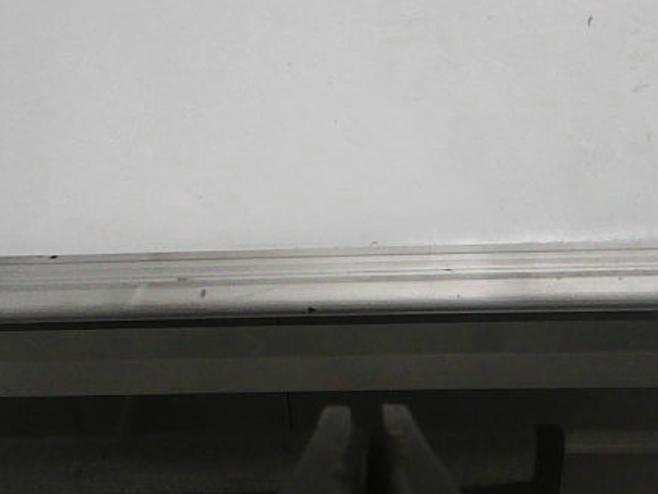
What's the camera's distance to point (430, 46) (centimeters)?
23.6 cm
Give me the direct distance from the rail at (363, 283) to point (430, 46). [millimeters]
78 mm
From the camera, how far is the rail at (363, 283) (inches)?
9.2 in
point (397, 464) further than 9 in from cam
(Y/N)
N
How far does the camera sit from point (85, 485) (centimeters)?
33.2 cm
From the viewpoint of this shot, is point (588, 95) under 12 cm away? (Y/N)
N
